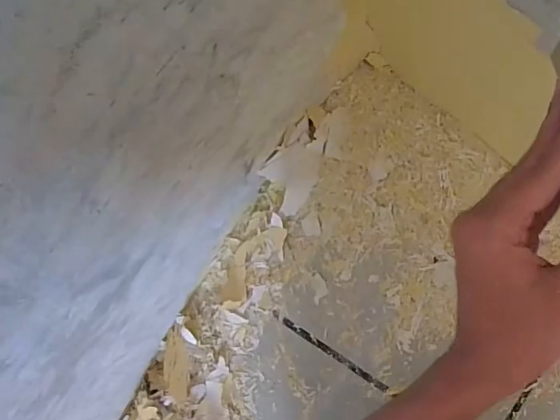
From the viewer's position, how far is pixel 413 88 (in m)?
0.49

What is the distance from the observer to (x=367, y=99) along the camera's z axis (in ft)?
1.65

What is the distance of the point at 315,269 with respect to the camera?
1.677ft

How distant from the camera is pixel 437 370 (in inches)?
9.18

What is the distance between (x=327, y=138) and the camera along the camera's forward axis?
1.656ft

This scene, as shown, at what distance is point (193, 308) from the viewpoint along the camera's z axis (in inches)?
20.62

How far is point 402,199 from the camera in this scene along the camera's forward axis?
49.8 cm

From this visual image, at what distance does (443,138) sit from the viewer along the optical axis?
19.04 inches

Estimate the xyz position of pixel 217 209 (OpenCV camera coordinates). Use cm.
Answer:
(-5.6, -0.2, 44.2)

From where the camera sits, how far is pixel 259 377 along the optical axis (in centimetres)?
51.7

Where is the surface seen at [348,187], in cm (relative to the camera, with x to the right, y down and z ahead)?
(7.0, -2.3, 50.4)
